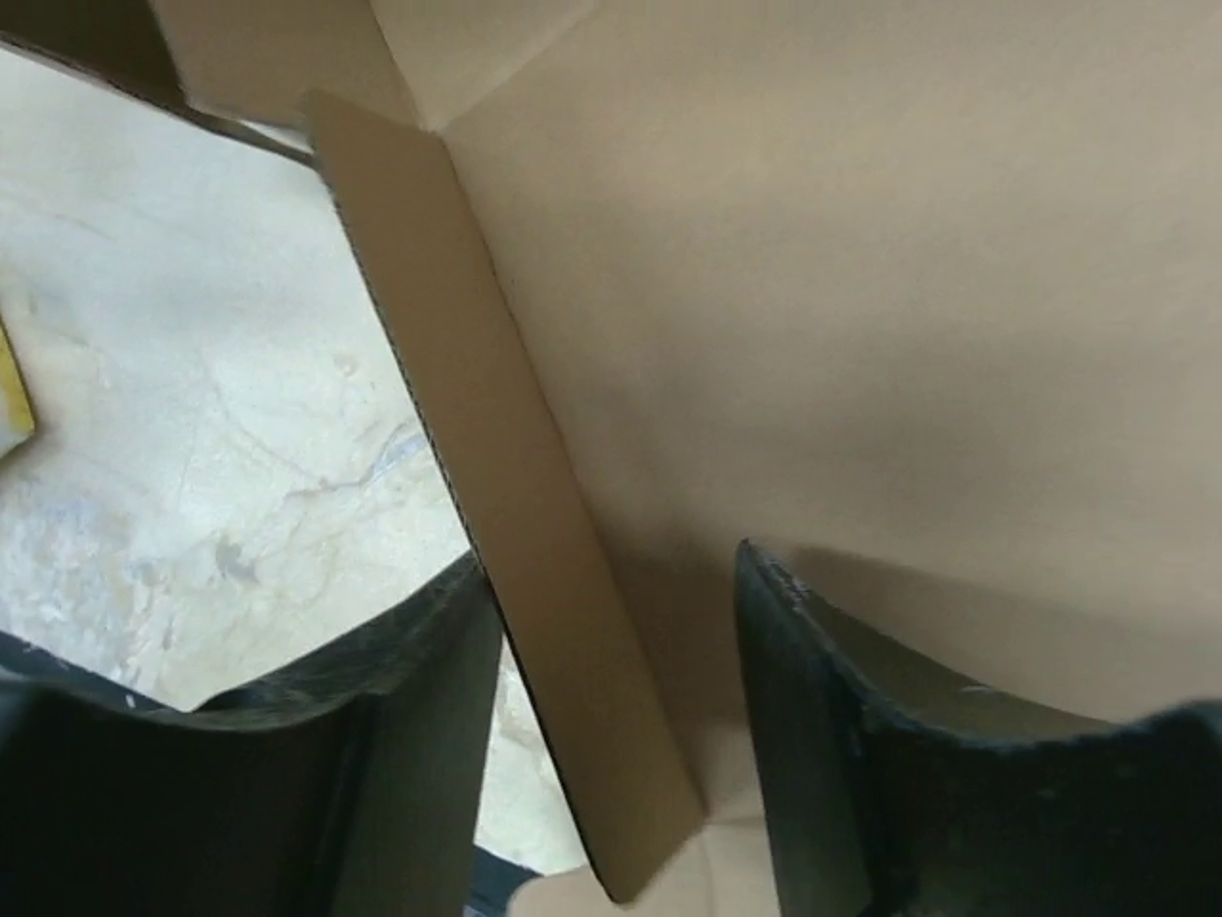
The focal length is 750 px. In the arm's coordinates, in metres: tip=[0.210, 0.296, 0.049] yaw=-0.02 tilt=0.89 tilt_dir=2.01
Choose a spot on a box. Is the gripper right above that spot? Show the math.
Box: at (842, 285)
Where the gripper would land: (688, 533)
Offset right in the image: about 0.036 m
Offset up in the image: about 0.055 m
Image right, in the arm's axes = (cos(yaw), sin(yaw)) = (cos(-0.02), sin(-0.02)) = (1.000, -0.020)
Image up, in the arm's axes = (-sin(yaw), cos(yaw)) = (0.020, 1.000)
Move = offset right * image right + offset up * image up = 0.036 * (1.000, -0.020) + 0.055 * (0.020, 1.000) = (0.037, 0.054) m
New position = tip + move = (0.210, 0.296) + (0.037, 0.054) = (0.247, 0.350) m
Length of the move = sqrt(0.037^2 + 0.054^2) = 0.065 m
Lined up (within 0.02 m)? 0.065 >= 0.02, so no
